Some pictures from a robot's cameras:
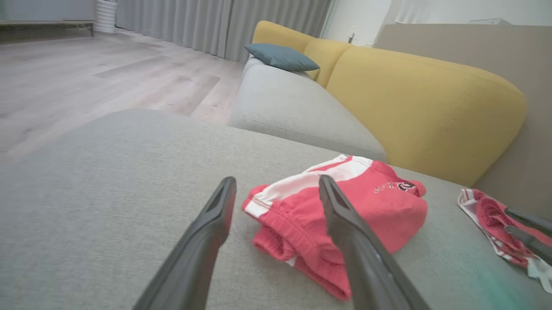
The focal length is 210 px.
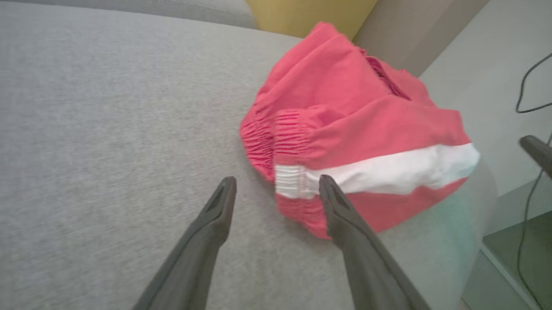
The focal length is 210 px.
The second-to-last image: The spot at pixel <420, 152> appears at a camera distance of 68 centimeters.
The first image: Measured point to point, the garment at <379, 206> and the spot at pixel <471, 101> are 61 centimeters apart.
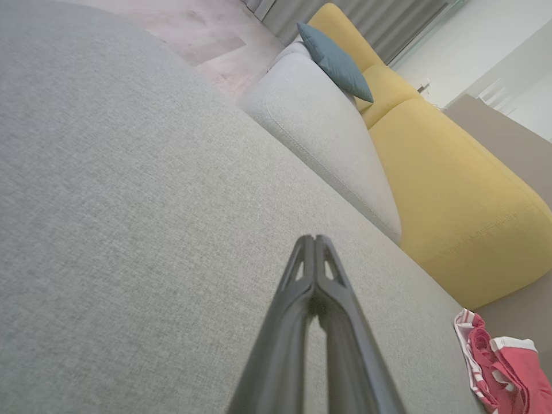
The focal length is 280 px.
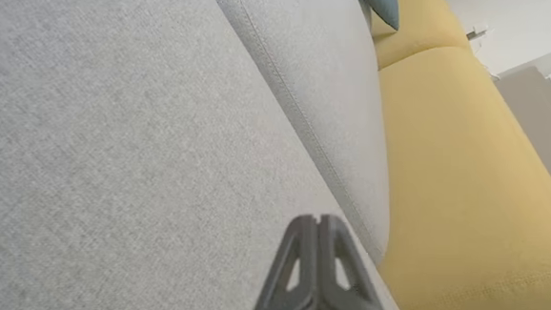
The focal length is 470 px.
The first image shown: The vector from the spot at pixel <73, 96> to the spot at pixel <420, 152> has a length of 165 centimeters.
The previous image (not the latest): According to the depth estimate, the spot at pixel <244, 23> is 261 centimeters from the camera.
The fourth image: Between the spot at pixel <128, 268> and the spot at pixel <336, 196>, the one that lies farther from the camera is the spot at pixel <336, 196>.
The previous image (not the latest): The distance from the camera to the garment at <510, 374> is 34 centimeters.
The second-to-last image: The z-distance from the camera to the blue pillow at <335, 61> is 160 centimeters.
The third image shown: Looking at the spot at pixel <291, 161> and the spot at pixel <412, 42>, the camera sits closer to the spot at pixel <291, 161>.
